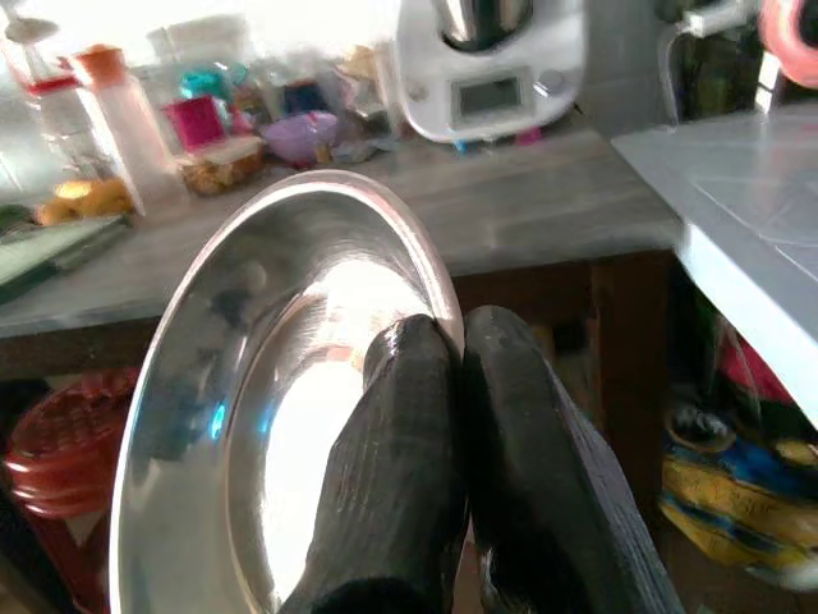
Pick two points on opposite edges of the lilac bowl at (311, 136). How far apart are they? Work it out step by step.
Physical size ≈ 12.3 cm
Opposite edges: (270, 147), (337, 130)
Size in pixels = √((337 - 270)² + (147 - 130)²) = 69 px
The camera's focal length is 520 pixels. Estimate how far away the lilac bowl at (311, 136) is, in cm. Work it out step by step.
Depth = focal length · physical size / size in pixels = 520 · 12.3 / 69 = 92.7 cm
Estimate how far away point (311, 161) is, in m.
0.908
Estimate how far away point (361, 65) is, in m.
0.968
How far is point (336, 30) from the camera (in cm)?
98.4
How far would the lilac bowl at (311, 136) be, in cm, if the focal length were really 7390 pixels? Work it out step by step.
Depth = focal length · physical size / size in pixels = 7390 · 12.3 / 69 = 1317.3 cm
